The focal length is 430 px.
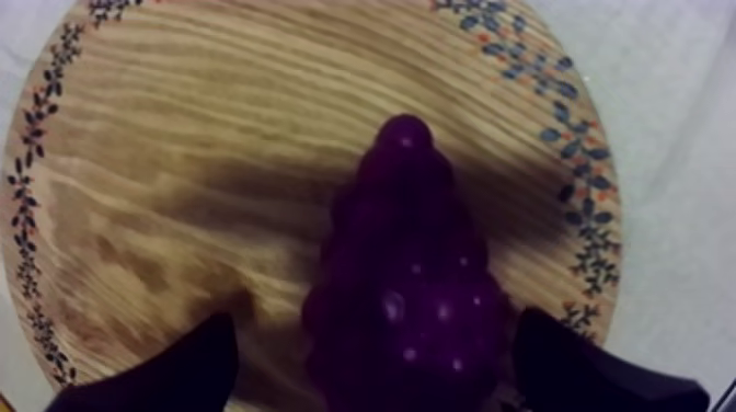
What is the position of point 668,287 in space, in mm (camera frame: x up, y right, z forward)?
(-40, 154, 174)

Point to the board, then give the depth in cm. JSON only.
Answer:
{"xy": [197, 164], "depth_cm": 18.9}

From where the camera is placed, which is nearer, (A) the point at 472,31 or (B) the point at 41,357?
(A) the point at 472,31

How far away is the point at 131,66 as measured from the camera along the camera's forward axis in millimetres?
185

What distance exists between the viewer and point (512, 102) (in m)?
0.170

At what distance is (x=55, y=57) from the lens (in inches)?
7.48

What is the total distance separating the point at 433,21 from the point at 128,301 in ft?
0.690

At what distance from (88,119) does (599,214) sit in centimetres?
26.5

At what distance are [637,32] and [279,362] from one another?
9.40 inches

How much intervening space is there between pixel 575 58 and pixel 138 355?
273 mm

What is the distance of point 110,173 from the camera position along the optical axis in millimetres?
194

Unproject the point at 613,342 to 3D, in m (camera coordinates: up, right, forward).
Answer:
(-0.067, 0.125, 0.181)

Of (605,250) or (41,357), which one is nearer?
(605,250)

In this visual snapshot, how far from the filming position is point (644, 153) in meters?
0.166

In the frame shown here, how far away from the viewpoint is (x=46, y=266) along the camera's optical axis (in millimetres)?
209

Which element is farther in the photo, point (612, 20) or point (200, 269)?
point (200, 269)

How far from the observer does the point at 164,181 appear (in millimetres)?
191

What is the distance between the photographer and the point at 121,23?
0.183m
